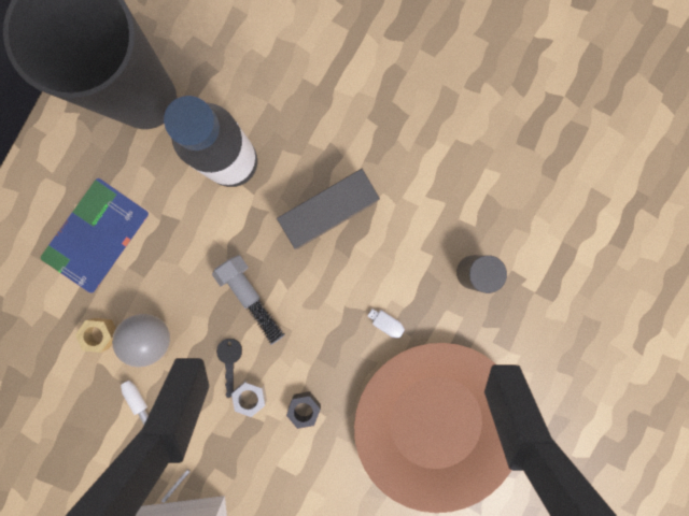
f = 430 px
distance camera to the cylinder at (481, 273) (centimetres)	34.3
the nut at (88, 339) z-depth (centimetres)	36.0
camera-nearest of the bolt at (247, 296) and the bottle at (210, 141)	bottle
viewer distance to the plug at (385, 323) (centimetres)	36.9
direct distance the block at (328, 209)–the bottle at (210, 141) (centimetres)	10.8
